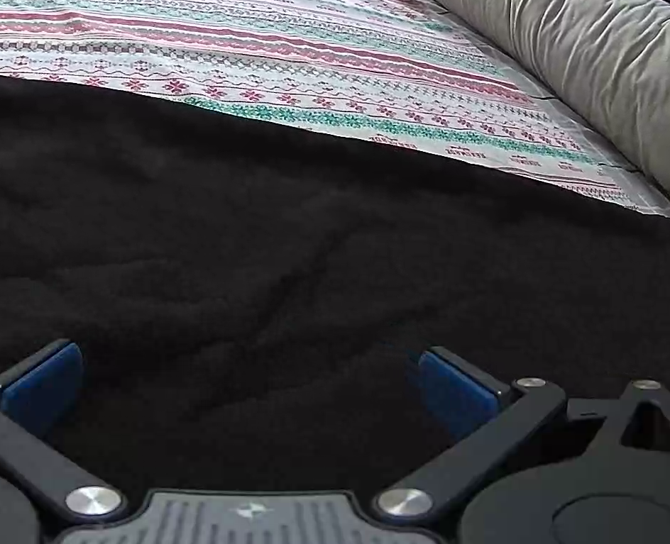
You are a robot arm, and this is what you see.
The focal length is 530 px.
(1) What is the depth value of the surface at (x=224, y=81) (cm)?
Solution: 36 cm
(2) Camera-to-surface at (x=1, y=36) range (cm)?
Solution: 32 cm
(3) Please report the distance between the lens and the surface at (x=358, y=208). Measure in cm.
Solution: 28 cm
(4) How far back from the lens is the surface at (x=139, y=432) (cm)?
Solution: 16 cm
(5) how far behind the surface at (x=289, y=375), depth-wise, is the surface at (x=287, y=111) (cm)?
Solution: 16 cm
(6) Depth to the surface at (x=639, y=28), please. Measure in cm.
Solution: 49 cm
(7) how far is the surface at (x=287, y=111) from the surface at (x=358, y=208) in real life
Measure in cm.
Solution: 11 cm
